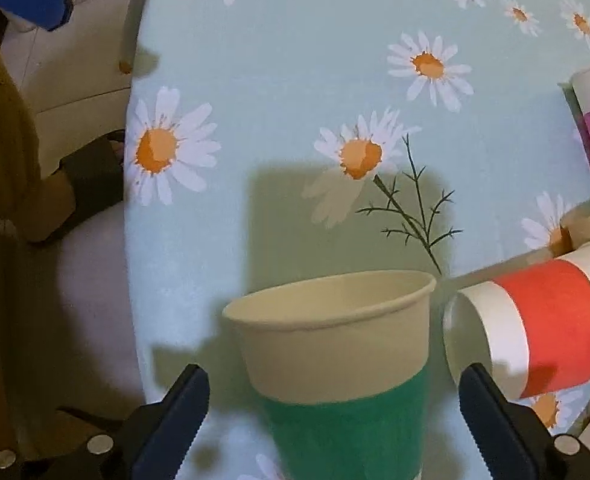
[request] distance camera the spot at pixel (x=499, y=449)
[reply] Maybe 7.1 centimetres.
[request] In this picture, how far from the camera is the spot at pixel (x=229, y=67)?
[reply] Somewhere near 17.7 centimetres.
[request] Judging by depth only, is the spot at pixel (x=147, y=308) nearer to the viewer than the spot at pixel (x=574, y=349)?
[reply] no
[request] In this image, is the spot at pixel (x=531, y=424) over 3.8 centimetres away from the camera?
[reply] yes
[request] Guess how far the spot at pixel (x=241, y=233) is from the lens.
[reply] Its depth is about 16.7 centimetres.
[request] depth of the spot at pixel (x=263, y=421)
[reply] About 15.7 centimetres from the camera.
